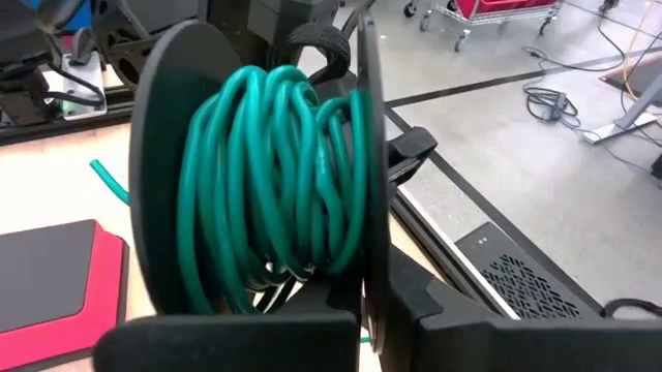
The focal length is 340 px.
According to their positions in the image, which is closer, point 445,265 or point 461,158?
point 445,265

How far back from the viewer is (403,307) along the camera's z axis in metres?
0.07

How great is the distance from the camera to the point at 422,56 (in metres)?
2.55

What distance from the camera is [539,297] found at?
56.0cm

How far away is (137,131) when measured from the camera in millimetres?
70

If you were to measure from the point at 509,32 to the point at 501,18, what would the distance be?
0.52 metres

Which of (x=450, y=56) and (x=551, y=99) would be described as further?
(x=450, y=56)

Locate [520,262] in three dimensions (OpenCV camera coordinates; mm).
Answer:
(343, 136, 604)

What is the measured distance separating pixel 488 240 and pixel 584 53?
128.69 inches

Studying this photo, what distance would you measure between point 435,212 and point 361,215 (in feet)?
4.77

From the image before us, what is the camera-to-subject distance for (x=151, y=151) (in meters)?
0.07

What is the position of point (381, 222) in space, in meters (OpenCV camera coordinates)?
(0.010, 0.007, 0.066)

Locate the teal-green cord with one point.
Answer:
(275, 186)

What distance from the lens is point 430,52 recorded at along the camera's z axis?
2605mm

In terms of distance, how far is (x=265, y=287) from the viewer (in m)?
0.09

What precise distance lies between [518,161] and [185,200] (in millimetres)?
1984

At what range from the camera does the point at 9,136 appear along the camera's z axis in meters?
0.42

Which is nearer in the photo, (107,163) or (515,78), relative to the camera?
(107,163)
